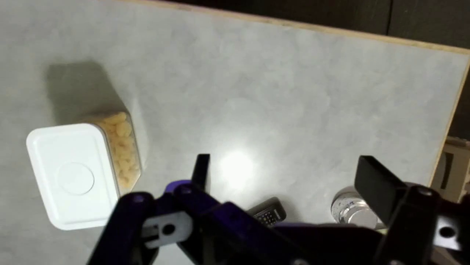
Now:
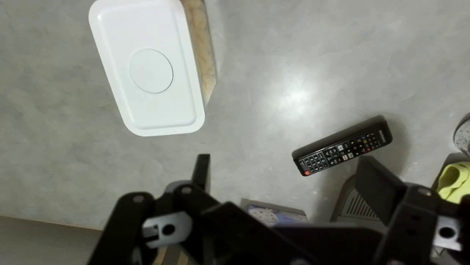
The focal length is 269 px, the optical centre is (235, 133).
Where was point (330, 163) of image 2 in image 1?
hidden
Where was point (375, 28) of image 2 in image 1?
[260, 134]
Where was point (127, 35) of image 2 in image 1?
[58, 153]
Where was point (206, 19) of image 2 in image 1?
[132, 127]
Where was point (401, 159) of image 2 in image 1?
hidden
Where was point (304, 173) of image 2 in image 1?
hidden
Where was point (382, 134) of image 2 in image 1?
[276, 212]
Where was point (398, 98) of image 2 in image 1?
[286, 183]
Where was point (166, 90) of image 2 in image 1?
[87, 192]
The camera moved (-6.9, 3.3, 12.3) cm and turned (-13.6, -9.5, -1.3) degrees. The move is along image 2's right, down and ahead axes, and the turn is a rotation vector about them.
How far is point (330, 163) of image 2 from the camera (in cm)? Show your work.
In image 1: hidden, so can't triangulate
Depth by eye ≈ 50.4 cm
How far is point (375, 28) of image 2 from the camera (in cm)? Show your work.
In image 1: (260, 134)
Lens distortion: small
With the camera's turn undone = (260, 134) rotated by (13.6, 9.5, 1.3) degrees = (308, 69)
Shift in x = 308 − 375 = -67 px
Pixels from centre = 308 − 235 = 73 px
Depth = (focal length × move right − pixels from centre × move ahead) / shift = (269 × (-6.9) − 73 × 12.3) / (-67) = (-1856.1 − 897.9) / (-67) = -2754 / (-67) = 41.1 cm
